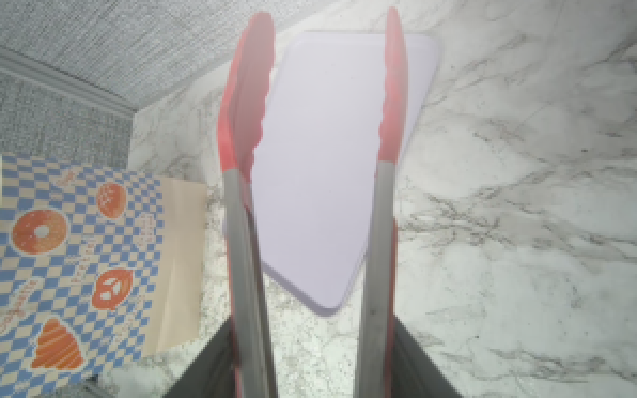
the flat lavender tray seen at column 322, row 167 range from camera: 37.0 centimetres.
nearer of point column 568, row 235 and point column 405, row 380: Point column 405, row 380.
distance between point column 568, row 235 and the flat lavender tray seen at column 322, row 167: 28.1 centimetres.
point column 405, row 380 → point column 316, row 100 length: 37.7 centimetres.
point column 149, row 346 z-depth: 38.7 centimetres.
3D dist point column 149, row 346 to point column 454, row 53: 59.9 centimetres.
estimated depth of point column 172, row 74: 64.2 centimetres.
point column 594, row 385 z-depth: 21.9 centimetres.
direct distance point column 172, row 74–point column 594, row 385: 90.3 centimetres.
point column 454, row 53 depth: 30.1 centimetres.
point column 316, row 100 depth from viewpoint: 39.0 centimetres.
